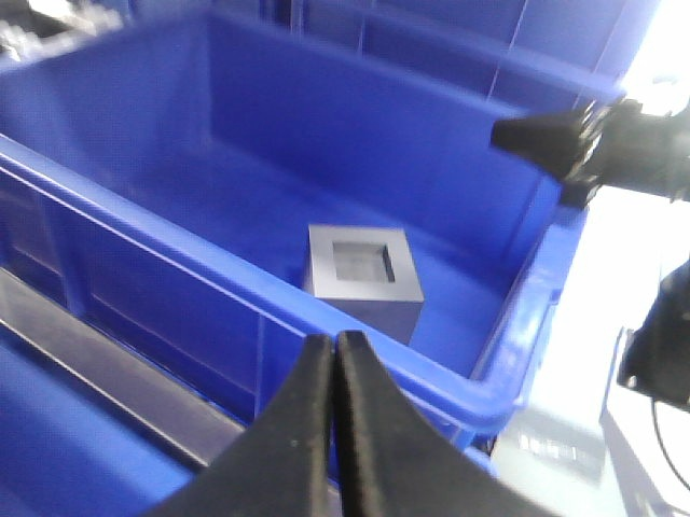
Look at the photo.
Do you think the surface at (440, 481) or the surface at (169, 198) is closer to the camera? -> The surface at (440, 481)
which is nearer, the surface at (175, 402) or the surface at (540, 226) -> The surface at (175, 402)
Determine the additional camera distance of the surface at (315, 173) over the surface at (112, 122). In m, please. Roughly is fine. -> About 0.09 m
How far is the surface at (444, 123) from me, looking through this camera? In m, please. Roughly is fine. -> About 0.55 m
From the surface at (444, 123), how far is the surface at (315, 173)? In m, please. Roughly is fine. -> About 0.18 m
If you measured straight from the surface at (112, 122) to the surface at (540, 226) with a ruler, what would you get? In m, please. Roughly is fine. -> About 0.46 m
